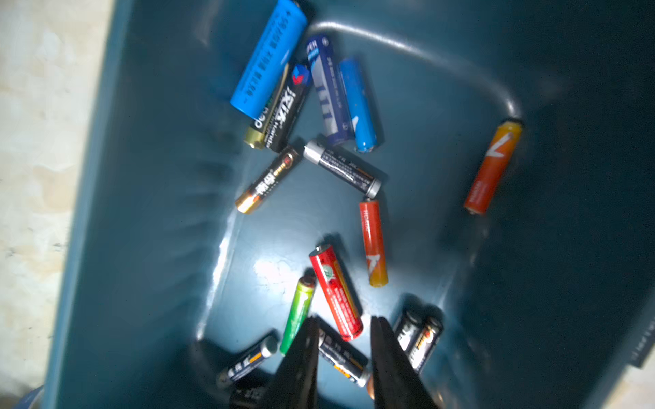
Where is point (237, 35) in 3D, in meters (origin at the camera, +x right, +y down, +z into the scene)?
(-0.039, -0.064, 0.095)

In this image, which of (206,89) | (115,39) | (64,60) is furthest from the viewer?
(64,60)

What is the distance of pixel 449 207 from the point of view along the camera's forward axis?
0.12m

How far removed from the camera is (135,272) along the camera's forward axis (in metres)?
0.09

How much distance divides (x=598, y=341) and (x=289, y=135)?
5.37 inches

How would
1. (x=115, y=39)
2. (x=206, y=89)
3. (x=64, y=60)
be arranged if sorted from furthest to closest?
(x=64, y=60) > (x=206, y=89) > (x=115, y=39)

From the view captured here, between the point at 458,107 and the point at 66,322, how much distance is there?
173 mm

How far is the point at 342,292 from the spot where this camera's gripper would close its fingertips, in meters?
0.03

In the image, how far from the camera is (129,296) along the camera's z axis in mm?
92

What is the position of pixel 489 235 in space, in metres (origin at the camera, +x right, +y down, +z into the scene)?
(0.082, 0.017, 0.121)

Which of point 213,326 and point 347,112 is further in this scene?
point 213,326

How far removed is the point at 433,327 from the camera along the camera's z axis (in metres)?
0.12

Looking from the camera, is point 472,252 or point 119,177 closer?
point 119,177

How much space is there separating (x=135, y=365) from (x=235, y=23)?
0.15 m

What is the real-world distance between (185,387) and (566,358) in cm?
17.8

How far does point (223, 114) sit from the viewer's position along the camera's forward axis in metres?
0.10

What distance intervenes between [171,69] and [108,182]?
0.04 metres

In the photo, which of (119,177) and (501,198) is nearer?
(119,177)

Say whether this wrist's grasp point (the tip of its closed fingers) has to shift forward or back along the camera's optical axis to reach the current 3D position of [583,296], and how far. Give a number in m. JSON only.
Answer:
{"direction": "back", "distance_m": 0.019}

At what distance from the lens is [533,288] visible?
0.305ft

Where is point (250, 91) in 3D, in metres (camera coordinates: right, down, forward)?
(-0.036, -0.045, 0.102)

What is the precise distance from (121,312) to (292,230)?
7.7 centimetres

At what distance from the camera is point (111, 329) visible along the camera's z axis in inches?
3.49

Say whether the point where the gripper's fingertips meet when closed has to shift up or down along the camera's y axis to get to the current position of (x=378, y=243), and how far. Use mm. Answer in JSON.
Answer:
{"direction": "up", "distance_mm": 31}

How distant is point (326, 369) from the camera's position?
0.452 ft

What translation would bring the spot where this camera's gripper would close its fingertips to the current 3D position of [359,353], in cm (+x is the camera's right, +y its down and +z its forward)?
(1.1, 3.3, 4.2)

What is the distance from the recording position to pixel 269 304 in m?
0.14
